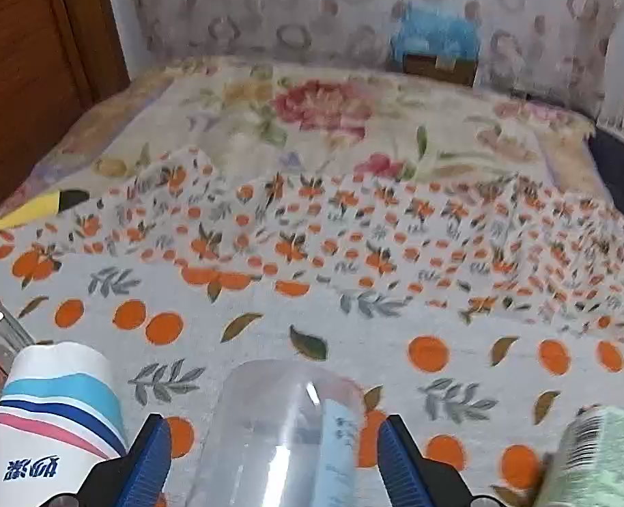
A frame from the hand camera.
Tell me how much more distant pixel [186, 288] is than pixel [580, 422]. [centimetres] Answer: 9.6 centimetres.
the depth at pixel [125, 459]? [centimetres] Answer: 8.2 centimetres.
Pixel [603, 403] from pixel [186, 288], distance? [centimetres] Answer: 24.2 centimetres.
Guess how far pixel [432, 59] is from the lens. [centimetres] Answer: 153.7 centimetres.
